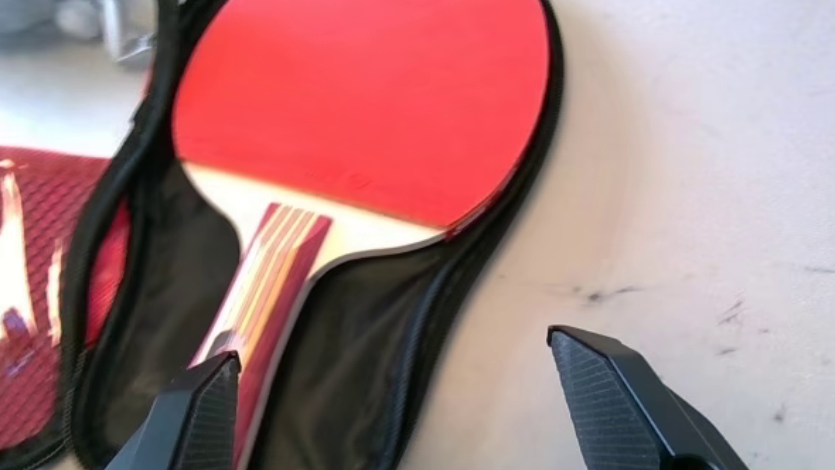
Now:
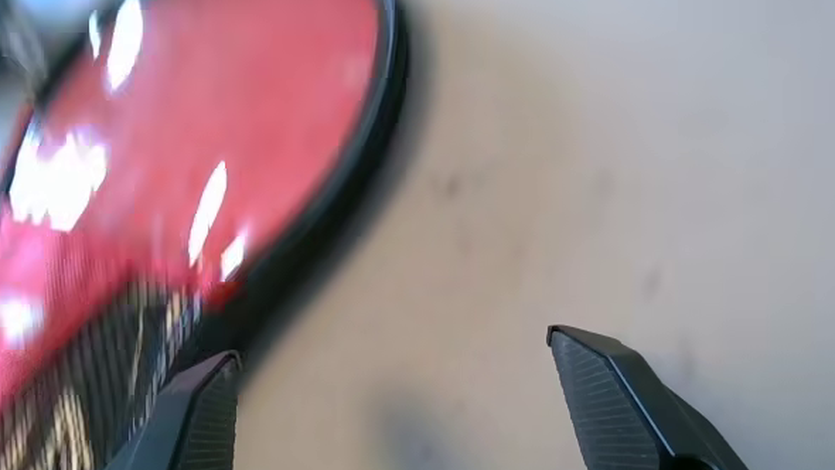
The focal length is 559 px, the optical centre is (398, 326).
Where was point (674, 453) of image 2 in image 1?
on the gripper
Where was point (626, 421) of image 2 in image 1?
on the gripper
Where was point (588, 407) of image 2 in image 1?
on the gripper
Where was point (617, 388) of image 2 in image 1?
on the gripper
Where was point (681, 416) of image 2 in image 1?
on the gripper
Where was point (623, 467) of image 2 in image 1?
on the gripper
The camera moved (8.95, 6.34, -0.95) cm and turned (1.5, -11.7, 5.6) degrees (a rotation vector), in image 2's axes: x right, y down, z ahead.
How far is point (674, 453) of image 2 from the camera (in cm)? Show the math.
Match in image 1: it moves with the camera, so can't triangulate
Depth ≈ 8.1 cm
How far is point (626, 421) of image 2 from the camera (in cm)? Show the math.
Match in image 1: it moves with the camera, so can't triangulate
Depth ≈ 9.4 cm
